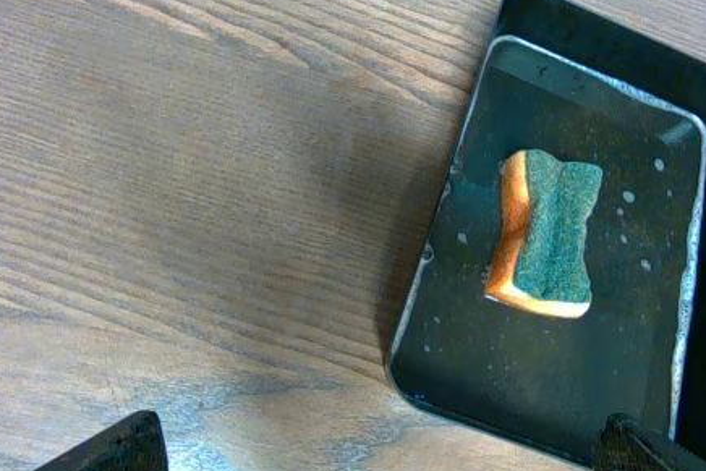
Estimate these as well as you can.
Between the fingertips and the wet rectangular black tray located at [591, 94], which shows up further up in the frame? the wet rectangular black tray located at [591, 94]
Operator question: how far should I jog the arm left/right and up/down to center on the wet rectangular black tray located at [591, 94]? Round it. 6 inches right, 1 inch up
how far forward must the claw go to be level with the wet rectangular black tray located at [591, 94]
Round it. 12 inches
